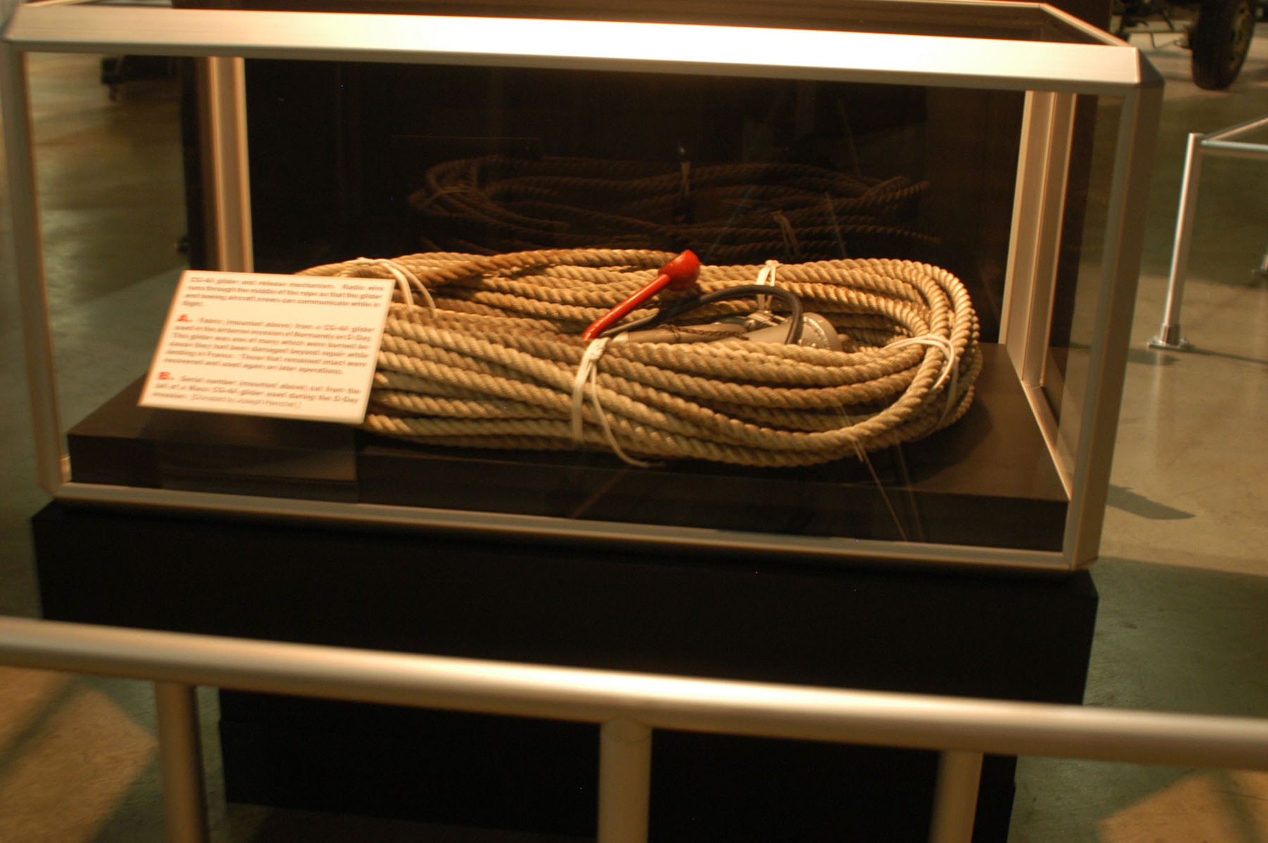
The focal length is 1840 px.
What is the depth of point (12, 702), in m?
3.083
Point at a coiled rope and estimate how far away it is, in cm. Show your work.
Location: (660, 386)
Edges: (381, 351), (980, 366)
Size in pixels = √((980 - 381)² + (366 - 351)²) = 599 px
True size ≈ 74.0 cm
Depth = focal length · true size / size in pixels = 1840 · 74.0 / 599 = 227.3 cm
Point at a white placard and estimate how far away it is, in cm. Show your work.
Location: (269, 346)
Edges: (155, 356), (380, 336)
Size in pixels = √((380 - 155)² + (356 - 336)²) = 226 px
True size ≈ 27.9 cm
Depth = focal length · true size / size in pixels = 1840 · 27.9 / 226 = 227.2 cm
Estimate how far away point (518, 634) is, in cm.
228.6
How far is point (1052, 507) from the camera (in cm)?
217.5
